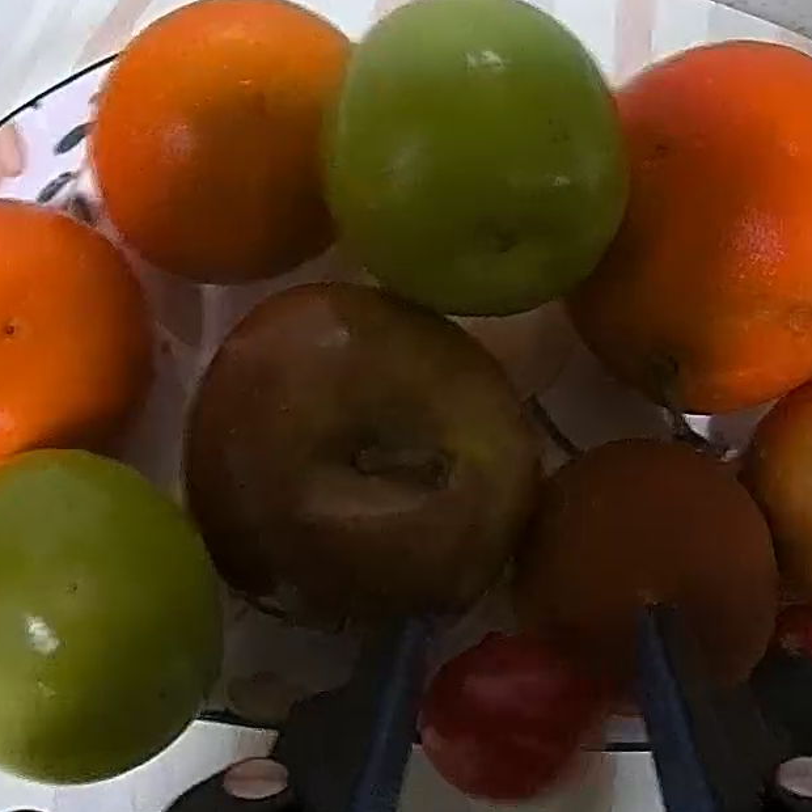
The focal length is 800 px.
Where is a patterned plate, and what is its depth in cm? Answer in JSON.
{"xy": [33, 156], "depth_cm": 16.2}
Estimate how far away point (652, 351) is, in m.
0.157
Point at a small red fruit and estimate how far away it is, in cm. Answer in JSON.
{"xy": [514, 713], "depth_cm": 12.5}
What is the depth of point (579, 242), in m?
0.130
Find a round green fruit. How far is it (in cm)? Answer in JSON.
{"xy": [62, 593], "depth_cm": 9.0}
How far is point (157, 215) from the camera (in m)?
0.142
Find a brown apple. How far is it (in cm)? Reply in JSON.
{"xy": [360, 452], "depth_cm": 12.3}
